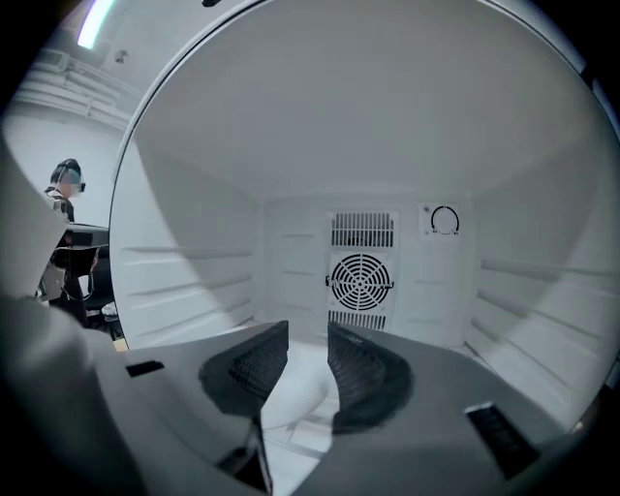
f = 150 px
Query: Kindly provide the distance between the fan at x=360, y=282 and the point at x=393, y=294.
[A] 3.4 cm
[B] 5.1 cm
[C] 2.3 cm
Result: [B]
Query: From this vantage point, how far off is the fan at x=360, y=282?
[A] 19.3 cm
[B] 30.5 cm
Result: [A]
Query: What is the Euclidean distance between the point at x=423, y=274 and the point at x=446, y=233?
[A] 6.6 cm
[B] 11.8 cm
Result: [A]
Query: Please determine how far apart the point at x=405, y=207 and the point at x=334, y=176 are.
[A] 22.7 cm
[B] 10.7 cm
[C] 5.0 cm
Result: [B]
Query: Work out how far the point at x=269, y=170 is from the point at x=439, y=308.
[A] 186.2 cm
[B] 100.2 cm
[C] 53.9 cm
[D] 29.0 cm
Result: [D]
Query: Camera distance of the point at x=439, y=308?
[A] 5.2 cm
[B] 16.1 cm
[C] 9.1 cm
[D] 2.9 cm
Result: [B]
Query: Could you estimate how far the point at x=423, y=274 is from the camera?
[A] 17.1 cm
[B] 3.7 cm
[C] 7.9 cm
[D] 36.9 cm
Result: [A]
